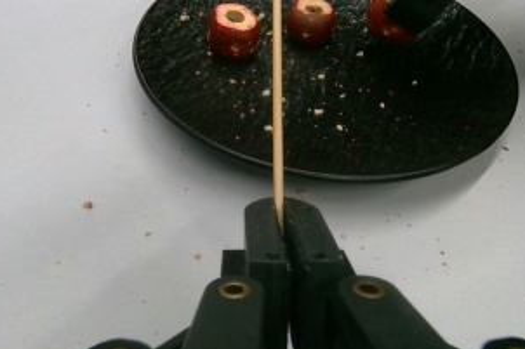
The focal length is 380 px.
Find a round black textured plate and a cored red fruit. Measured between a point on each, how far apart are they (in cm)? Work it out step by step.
Round black textured plate: at (398, 110), depth ≈ 19.6 cm
Cored red fruit: at (233, 30), depth ≈ 20.5 cm
Difference in the image plane ≈ 9.8 cm
Depth difference = 20.5 - 19.6 = 0.9 cm
Total distance = √(difference in the image plane² + depth difference²) = √(9.8² + 0.9²) = 9.8 cm
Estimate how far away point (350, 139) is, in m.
0.180
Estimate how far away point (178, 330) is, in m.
0.139
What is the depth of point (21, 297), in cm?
14.4
